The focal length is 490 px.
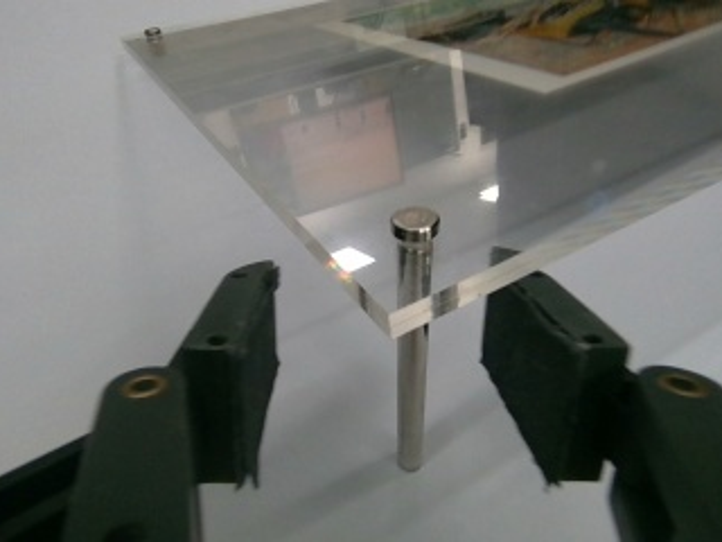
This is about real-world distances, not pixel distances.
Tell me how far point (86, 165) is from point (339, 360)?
0.131 m

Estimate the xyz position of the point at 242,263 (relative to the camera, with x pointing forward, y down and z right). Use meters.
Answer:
(0.159, -0.003, -0.039)

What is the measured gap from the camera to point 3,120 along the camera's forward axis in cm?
20.3

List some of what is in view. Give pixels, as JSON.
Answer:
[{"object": "polished metal leg", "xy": [409, 348]}]

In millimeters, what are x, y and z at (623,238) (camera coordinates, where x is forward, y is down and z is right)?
(178, -12, 93)

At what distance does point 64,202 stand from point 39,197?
11 mm

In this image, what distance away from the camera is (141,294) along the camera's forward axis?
0.490 ft

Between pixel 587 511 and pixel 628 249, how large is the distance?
0.307 ft

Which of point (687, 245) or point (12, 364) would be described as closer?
point (12, 364)

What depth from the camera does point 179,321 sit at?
144 mm

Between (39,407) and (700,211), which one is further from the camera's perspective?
(700,211)

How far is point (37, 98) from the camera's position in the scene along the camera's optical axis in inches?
8.45

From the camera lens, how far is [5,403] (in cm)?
12.4

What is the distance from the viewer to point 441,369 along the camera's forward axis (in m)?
0.140

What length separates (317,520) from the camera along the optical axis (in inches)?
4.43

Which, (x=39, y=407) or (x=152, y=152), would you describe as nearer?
(x=39, y=407)

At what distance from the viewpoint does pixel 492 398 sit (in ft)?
0.443

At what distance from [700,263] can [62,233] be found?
0.219 metres
